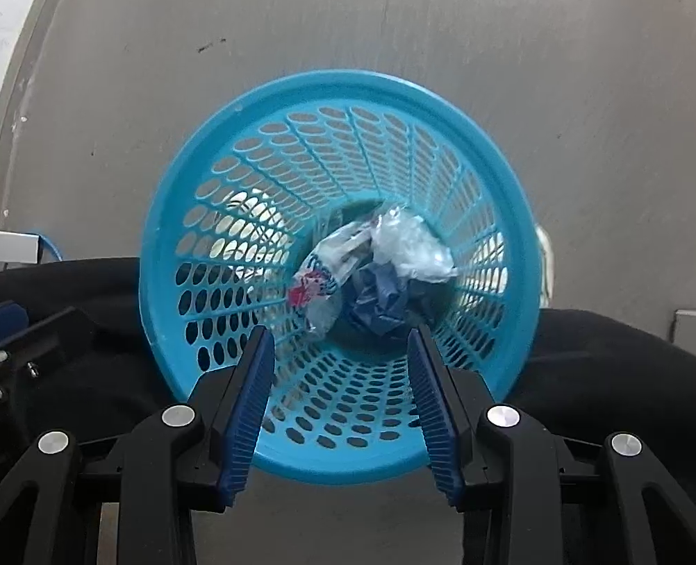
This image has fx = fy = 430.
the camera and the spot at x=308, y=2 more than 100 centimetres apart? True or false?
false

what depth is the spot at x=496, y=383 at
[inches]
About 9.3 inches from the camera.

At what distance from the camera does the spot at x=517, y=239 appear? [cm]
It's about 23.7 centimetres away.

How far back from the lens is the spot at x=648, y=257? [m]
Somewhere near 0.436 metres.

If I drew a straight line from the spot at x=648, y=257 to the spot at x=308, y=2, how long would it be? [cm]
About 57.8 centimetres.

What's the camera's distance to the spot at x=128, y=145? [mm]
That's 571 millimetres.

